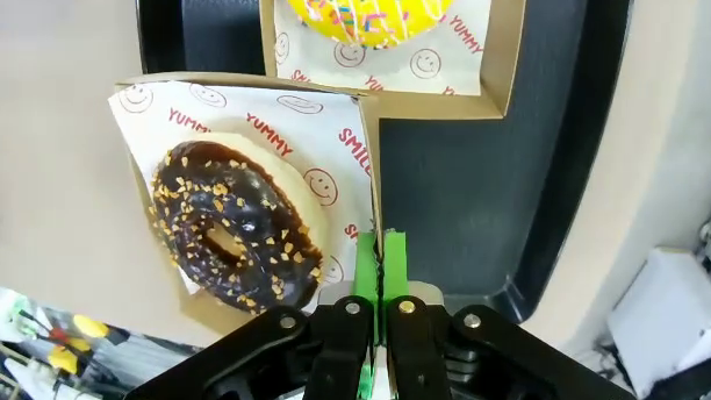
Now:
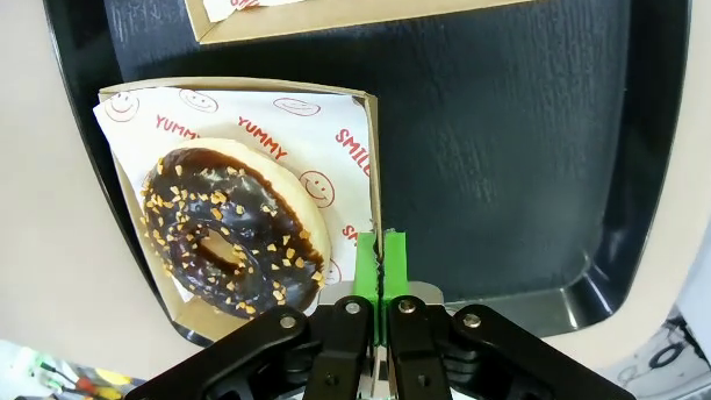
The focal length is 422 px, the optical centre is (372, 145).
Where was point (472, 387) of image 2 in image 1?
on the gripper
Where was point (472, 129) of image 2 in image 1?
[436, 179]
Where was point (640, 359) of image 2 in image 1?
hidden
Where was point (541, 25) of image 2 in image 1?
[496, 119]
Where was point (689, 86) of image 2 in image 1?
[602, 168]
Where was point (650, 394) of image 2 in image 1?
out of view
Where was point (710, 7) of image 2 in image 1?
[630, 115]
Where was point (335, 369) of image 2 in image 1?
on the gripper
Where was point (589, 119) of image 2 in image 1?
[520, 182]
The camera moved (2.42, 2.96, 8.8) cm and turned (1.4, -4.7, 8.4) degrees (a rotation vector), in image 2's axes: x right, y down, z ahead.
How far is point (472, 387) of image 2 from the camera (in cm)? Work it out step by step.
Same point in image 1: it moves with the camera, so can't triangulate
Estimated depth ≈ 9.3 cm
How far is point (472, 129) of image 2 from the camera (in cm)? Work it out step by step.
Same point in image 1: (436, 179)
Lens distortion: small
With the camera's turn undone = (436, 179) rotated by (-1.4, 4.7, -8.4) degrees = (477, 178)
Disparity in y = 178 − 129 = 49 px
Pixels from centre = 178 − 145 = 33 px
Depth = (focal length × move down − pixels from centre × move ahead) ÷ disparity = (422 × 2.96 − 33 × 8.8) ÷ 49 = (1249.12 − 290.4) ÷ 49 = 958.72 ÷ 49 = 19.6 cm
